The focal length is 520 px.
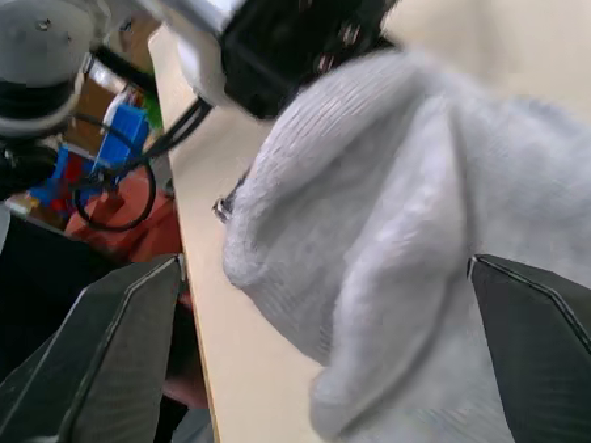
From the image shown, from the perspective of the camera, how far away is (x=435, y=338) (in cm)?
11.0

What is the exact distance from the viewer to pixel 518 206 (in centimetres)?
11.2

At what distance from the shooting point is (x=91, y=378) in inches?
2.38

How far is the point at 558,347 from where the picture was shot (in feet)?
0.23

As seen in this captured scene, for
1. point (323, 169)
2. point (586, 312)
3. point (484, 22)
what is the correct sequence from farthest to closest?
point (484, 22) > point (323, 169) > point (586, 312)

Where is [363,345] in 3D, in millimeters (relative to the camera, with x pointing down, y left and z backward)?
(26, -14, -105)

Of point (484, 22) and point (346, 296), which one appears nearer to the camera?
point (346, 296)

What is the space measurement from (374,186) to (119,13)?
0.477 feet

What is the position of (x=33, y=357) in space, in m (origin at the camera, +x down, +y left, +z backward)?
(0.018, 0.035, -0.067)

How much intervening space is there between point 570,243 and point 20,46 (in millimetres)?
204

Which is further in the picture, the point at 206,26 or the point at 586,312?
the point at 206,26

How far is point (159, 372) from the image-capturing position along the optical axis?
0.09 metres

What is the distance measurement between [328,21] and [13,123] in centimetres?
18.8

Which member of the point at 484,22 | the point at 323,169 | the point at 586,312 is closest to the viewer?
the point at 586,312

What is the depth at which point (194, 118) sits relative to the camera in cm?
31.0

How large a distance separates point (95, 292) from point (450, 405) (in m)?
0.08

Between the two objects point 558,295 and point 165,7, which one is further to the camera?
point 165,7

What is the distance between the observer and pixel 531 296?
0.08 metres

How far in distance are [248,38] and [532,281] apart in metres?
0.08

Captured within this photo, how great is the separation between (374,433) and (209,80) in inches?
4.09

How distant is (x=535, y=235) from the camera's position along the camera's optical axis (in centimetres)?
11.3

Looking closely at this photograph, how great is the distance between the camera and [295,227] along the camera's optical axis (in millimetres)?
108

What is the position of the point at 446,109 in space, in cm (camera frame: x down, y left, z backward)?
(-2.4, -3.3, -11.0)
